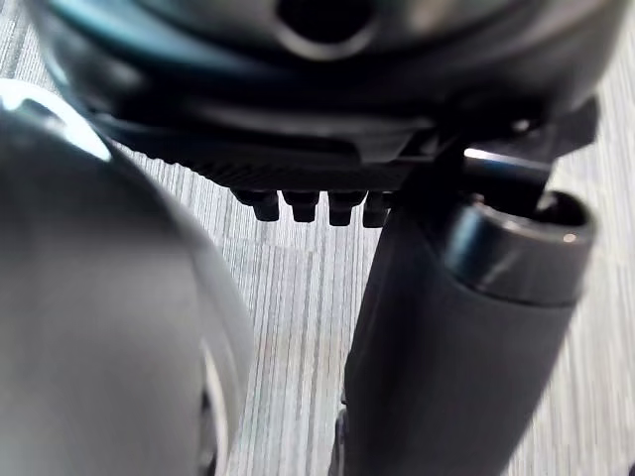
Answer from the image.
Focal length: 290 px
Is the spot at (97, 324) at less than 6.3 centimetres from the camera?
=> No
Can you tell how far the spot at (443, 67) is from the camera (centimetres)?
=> 3.9 centimetres
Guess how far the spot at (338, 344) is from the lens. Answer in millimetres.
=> 599 millimetres
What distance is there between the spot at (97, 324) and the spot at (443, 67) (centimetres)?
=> 17.8 centimetres
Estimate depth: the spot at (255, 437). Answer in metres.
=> 0.510 metres
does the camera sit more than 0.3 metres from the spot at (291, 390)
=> Yes
